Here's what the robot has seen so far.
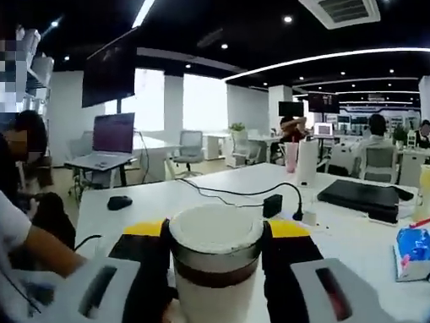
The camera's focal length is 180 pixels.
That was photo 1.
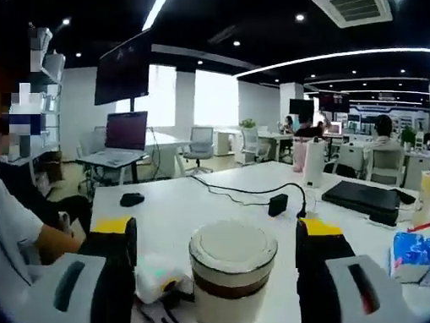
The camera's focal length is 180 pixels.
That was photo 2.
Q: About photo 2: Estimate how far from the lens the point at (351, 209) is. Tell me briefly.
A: It's 0.49 metres away.
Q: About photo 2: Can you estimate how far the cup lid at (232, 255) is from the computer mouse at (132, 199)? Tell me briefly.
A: I get 0.60 metres.
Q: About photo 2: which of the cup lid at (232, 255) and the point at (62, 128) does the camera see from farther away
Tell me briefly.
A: It's the point at (62, 128).
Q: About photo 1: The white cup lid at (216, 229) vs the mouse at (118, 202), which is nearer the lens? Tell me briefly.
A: Going with the white cup lid.
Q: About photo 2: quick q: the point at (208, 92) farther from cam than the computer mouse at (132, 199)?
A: Yep
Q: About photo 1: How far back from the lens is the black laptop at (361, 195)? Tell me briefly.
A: Its depth is about 0.50 metres.
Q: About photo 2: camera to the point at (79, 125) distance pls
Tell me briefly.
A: Depth: 3.39 metres.
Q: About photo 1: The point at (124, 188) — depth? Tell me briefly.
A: Roughly 0.73 metres.
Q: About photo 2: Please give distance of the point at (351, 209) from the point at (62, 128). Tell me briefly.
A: roughly 5.09 metres
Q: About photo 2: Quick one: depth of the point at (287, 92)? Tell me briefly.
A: Close to 5.80 metres.
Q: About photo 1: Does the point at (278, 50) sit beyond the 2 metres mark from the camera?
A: Yep
